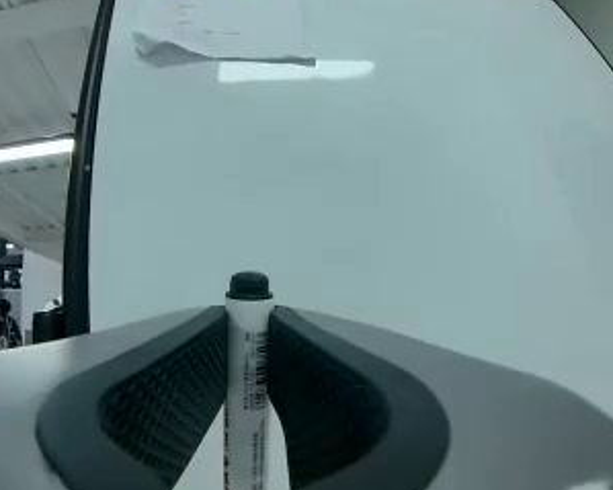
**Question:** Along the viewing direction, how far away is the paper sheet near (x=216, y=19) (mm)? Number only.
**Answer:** 273

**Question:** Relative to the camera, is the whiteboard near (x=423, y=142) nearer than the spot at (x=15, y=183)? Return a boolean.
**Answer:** True

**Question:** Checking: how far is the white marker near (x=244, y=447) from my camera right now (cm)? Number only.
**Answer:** 12.0

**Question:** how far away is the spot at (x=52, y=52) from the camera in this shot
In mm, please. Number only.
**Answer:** 1251

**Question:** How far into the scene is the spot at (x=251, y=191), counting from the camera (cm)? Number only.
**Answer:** 23.9

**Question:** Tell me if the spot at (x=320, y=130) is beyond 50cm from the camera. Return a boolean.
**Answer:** False

